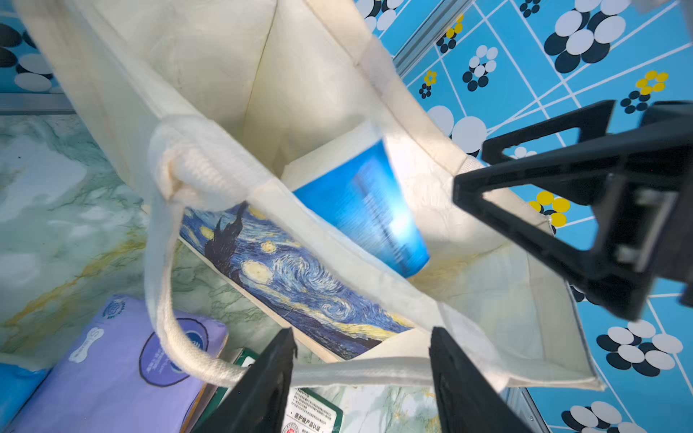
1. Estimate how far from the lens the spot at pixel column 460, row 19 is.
Around 0.521 m
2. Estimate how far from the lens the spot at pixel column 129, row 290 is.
Around 0.245 m
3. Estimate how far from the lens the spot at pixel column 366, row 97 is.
Around 0.217 m
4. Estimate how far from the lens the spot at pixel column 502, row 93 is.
Around 0.502 m
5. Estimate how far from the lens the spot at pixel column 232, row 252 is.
Around 0.174 m
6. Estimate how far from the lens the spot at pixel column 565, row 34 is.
Around 0.420 m
